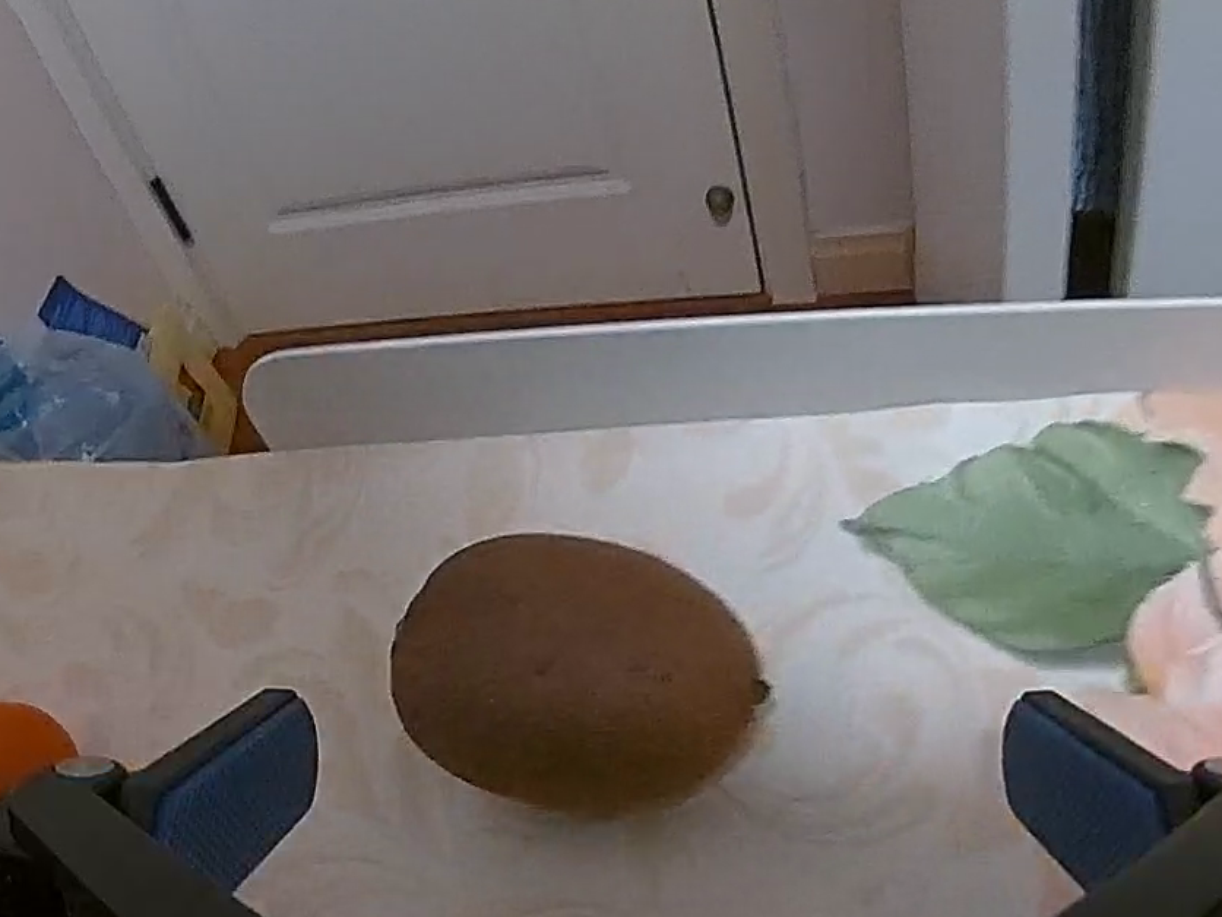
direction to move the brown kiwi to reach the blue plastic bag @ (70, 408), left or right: left
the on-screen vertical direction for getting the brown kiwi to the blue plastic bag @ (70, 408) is up
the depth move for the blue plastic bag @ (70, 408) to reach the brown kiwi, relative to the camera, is closer
